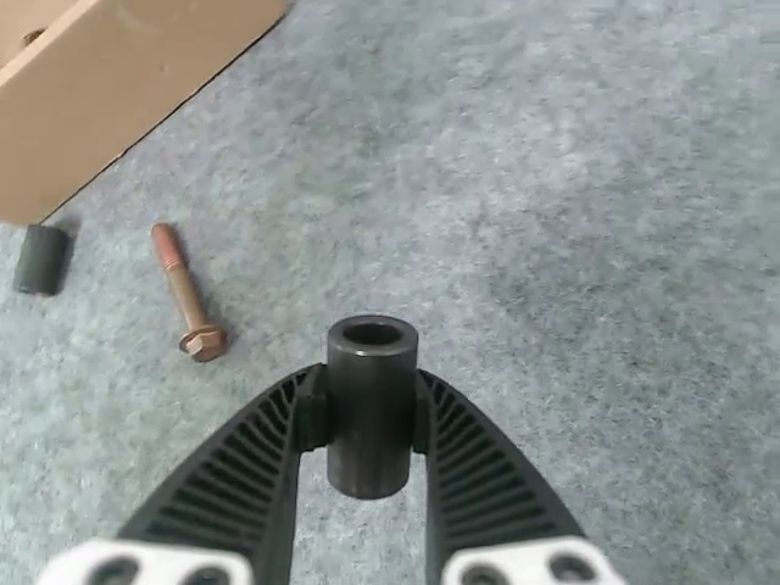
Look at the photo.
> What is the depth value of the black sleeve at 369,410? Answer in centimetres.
10.4
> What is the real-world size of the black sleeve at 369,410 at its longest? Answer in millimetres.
39
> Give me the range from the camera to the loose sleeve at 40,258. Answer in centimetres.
27.2
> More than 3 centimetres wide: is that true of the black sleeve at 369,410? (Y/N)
N.
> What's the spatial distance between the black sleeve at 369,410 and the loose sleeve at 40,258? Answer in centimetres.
24.3
